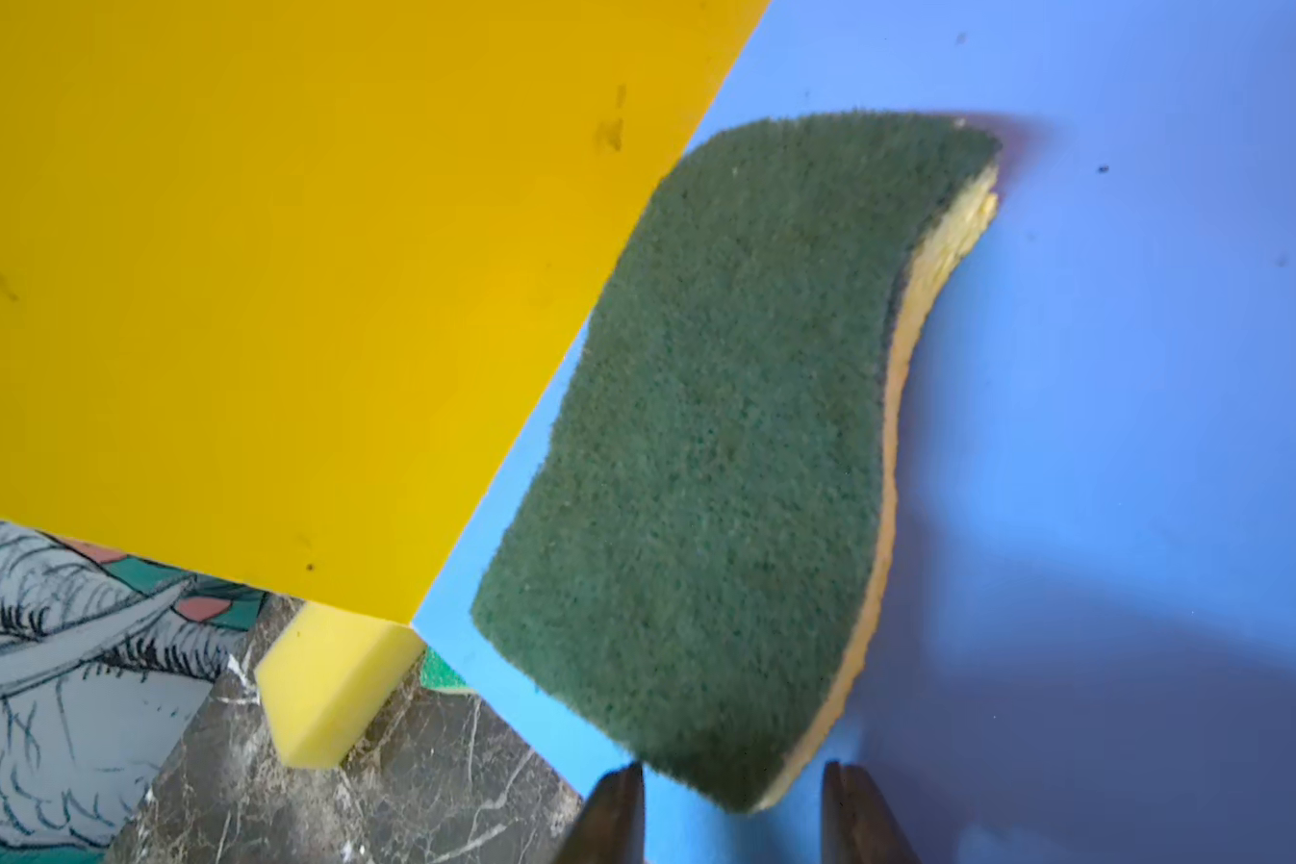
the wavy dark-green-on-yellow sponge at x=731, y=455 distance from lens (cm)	10.6
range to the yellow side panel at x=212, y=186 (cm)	10.7
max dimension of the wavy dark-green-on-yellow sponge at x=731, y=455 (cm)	13.4
